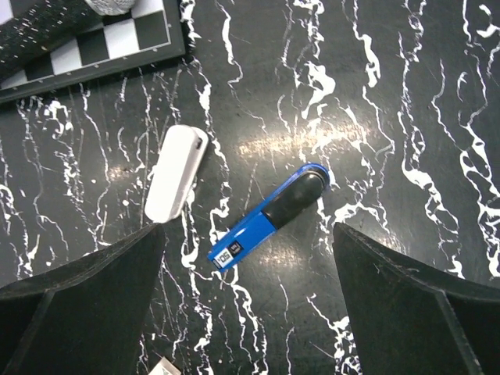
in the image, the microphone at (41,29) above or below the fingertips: above
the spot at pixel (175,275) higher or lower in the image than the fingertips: lower
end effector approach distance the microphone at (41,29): 0.242 meters
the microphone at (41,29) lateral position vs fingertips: 0.212 meters to the left
